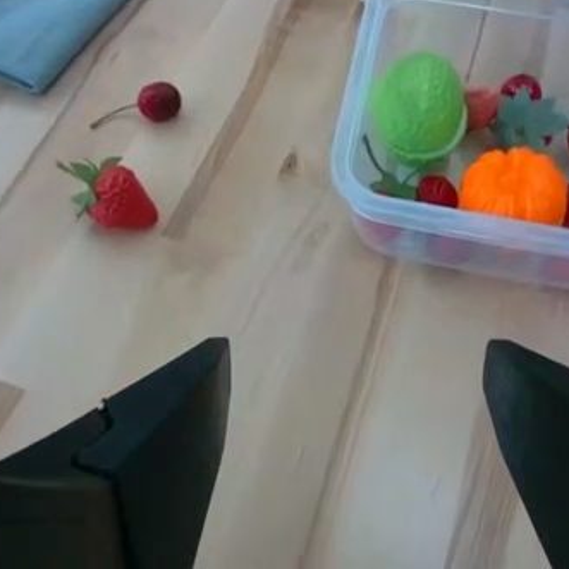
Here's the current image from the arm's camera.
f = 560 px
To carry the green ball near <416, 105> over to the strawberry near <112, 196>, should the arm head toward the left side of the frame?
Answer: yes
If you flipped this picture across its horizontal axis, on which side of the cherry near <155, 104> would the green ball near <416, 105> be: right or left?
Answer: right
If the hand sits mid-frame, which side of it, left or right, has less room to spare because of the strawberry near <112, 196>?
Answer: left
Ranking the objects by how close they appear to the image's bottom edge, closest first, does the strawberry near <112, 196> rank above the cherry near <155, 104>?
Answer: yes
